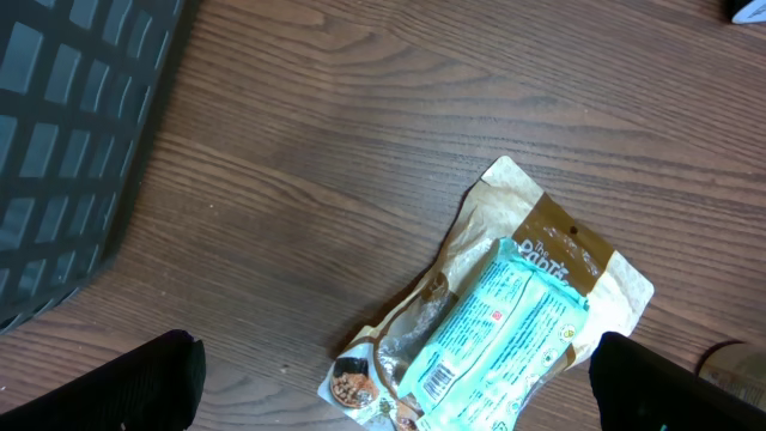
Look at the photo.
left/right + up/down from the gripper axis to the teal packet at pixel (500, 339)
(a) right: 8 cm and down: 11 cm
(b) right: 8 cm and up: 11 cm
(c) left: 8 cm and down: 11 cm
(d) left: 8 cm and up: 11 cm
a
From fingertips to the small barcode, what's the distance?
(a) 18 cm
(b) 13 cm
a
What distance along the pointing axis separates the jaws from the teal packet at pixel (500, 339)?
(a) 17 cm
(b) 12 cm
b
